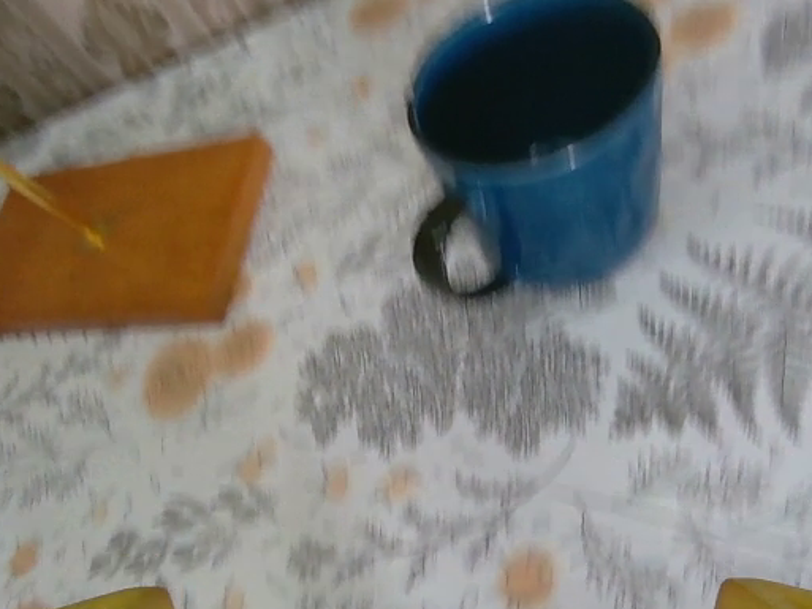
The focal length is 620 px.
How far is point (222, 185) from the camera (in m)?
0.35
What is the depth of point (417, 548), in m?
0.25
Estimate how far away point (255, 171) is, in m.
0.36
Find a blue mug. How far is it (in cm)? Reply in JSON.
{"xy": [546, 143], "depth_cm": 26.8}
